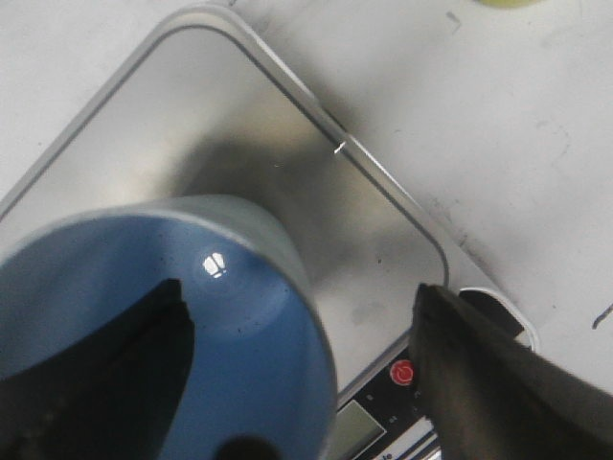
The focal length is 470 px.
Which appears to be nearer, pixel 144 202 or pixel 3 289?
pixel 3 289

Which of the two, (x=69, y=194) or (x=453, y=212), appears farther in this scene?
(x=453, y=212)

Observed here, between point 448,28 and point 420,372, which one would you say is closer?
point 420,372

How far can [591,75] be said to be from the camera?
0.193 meters

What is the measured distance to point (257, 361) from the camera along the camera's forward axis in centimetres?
15.8

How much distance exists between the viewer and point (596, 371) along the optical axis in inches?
8.40

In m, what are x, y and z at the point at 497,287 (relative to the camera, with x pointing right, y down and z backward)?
(0.084, 0.035, -0.208)

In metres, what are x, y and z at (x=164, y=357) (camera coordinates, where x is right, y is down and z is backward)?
(-0.031, 0.032, -0.103)

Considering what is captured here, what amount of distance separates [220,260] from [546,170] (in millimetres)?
140

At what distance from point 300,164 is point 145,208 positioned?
54 millimetres

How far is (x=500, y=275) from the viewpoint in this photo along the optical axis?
20.7 cm

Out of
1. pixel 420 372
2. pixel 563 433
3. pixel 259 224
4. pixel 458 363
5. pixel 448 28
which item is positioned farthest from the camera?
pixel 448 28

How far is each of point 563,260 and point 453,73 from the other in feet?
0.308

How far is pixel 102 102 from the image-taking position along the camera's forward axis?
0.533 feet

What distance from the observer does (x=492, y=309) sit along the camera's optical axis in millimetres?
190

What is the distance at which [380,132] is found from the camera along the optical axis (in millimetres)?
199

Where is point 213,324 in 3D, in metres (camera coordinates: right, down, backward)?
(-0.035, 0.043, -0.174)

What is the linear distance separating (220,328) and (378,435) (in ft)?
0.277

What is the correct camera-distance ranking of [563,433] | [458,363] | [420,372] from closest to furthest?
1. [563,433]
2. [458,363]
3. [420,372]

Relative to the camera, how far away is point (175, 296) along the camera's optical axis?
4.33 inches

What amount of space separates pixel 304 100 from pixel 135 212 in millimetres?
67

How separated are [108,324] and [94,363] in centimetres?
1.5

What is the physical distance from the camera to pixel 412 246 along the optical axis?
0.171 metres
